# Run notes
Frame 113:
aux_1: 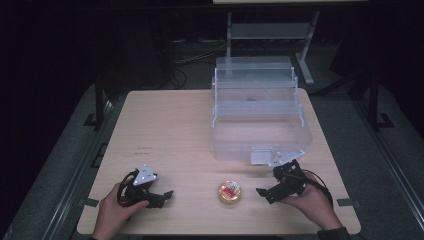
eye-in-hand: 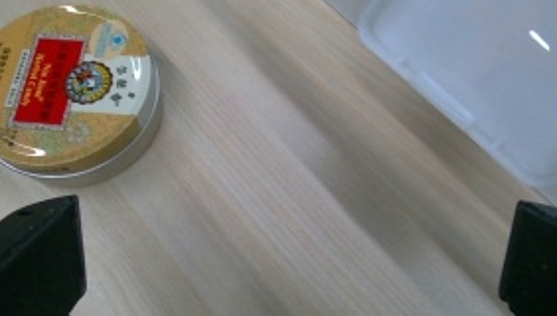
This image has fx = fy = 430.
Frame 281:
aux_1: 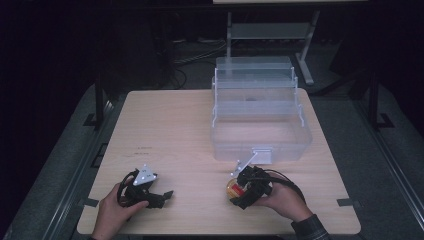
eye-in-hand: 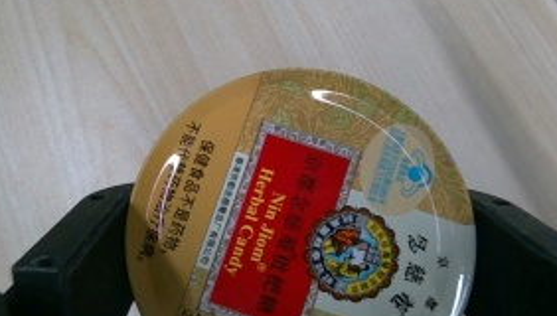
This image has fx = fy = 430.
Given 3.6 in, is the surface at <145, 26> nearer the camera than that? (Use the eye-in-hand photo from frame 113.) no
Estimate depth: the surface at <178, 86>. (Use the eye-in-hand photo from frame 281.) The depth is 5.9 in.
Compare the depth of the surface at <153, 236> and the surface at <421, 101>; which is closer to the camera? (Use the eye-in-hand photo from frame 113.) Closer: the surface at <153, 236>
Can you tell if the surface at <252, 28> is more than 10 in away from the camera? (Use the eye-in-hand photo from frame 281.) no
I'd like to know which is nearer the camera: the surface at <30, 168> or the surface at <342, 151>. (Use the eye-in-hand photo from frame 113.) The surface at <30, 168> is the nearer one.
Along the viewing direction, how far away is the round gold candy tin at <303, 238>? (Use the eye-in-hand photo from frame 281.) Estimated at 2.9 in.
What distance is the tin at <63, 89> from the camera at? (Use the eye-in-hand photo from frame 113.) 6.0 in, roughly.
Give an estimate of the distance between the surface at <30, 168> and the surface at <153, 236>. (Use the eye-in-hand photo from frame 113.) Straight line: 1.9 in.
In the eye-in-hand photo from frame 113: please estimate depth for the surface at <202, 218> Somewhere near 6.3 in.
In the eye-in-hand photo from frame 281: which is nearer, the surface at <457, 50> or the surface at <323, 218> The surface at <323, 218>, I think.
